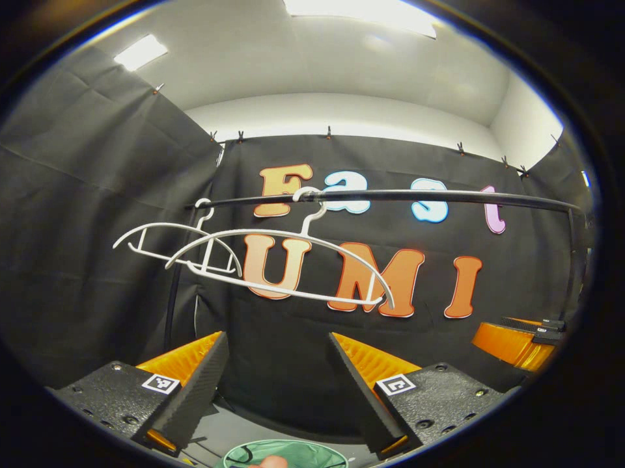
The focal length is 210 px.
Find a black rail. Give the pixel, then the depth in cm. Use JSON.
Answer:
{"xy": [418, 197], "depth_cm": 27.2}

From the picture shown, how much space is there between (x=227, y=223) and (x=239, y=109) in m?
2.029

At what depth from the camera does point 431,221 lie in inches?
29.88

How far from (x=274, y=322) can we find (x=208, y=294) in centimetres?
39.3

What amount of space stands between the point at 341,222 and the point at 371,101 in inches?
72.14

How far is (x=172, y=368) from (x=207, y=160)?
1.289m

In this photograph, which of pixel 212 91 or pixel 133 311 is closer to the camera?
pixel 133 311

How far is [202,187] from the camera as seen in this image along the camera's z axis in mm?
1043

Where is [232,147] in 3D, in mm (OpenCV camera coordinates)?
(-493, -639, 1163)

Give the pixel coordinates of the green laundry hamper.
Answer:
(282, 458)

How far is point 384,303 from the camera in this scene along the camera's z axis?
28.13 inches

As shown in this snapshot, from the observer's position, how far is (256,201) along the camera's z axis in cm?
39.1

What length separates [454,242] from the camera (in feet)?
2.344

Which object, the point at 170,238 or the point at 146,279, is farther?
the point at 170,238

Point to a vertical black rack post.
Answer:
(171,305)

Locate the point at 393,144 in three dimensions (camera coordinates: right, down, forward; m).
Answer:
(0.422, -0.501, 0.901)

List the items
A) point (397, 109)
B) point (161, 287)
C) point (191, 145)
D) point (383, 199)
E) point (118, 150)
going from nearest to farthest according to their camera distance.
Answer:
1. point (383, 199)
2. point (118, 150)
3. point (161, 287)
4. point (191, 145)
5. point (397, 109)

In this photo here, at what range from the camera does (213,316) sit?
0.892m

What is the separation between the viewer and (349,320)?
2.404 feet

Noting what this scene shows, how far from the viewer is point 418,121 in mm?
1495
